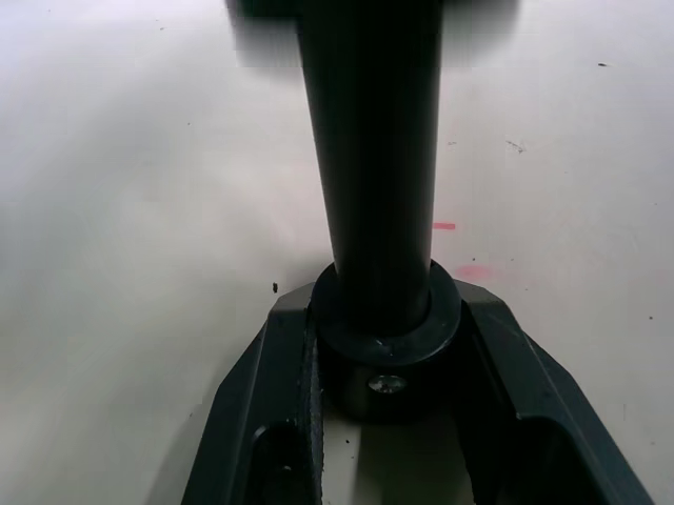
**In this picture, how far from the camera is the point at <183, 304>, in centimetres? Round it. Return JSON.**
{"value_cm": 11}

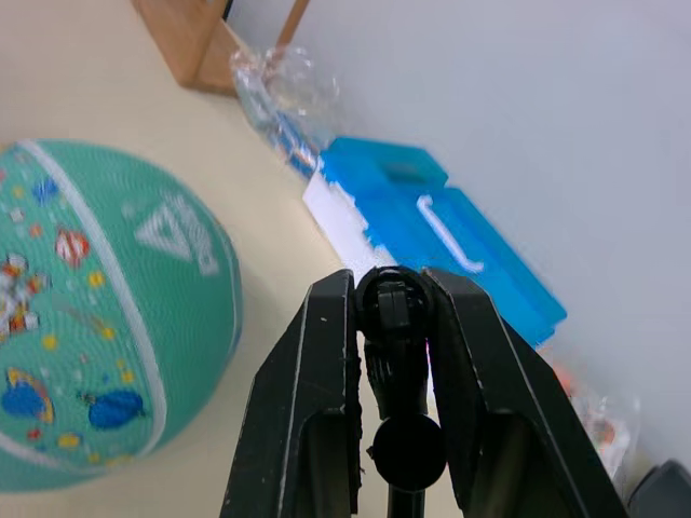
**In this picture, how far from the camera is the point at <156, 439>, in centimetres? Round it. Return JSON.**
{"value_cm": 21}

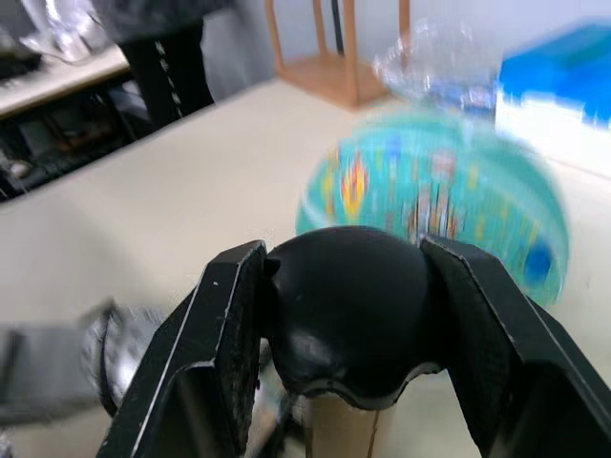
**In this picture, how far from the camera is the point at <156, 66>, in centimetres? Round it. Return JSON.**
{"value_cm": 110}

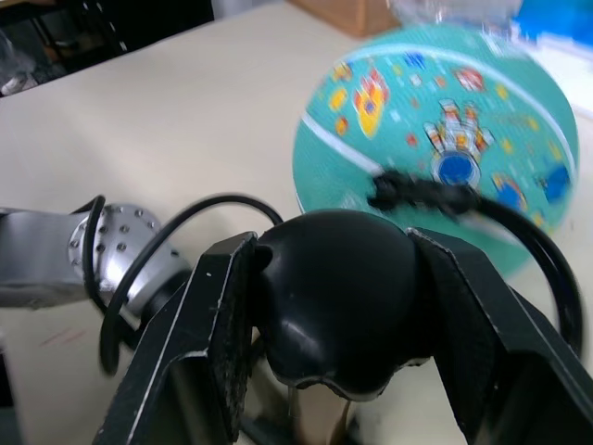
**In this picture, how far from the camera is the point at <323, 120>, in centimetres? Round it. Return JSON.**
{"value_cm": 22}

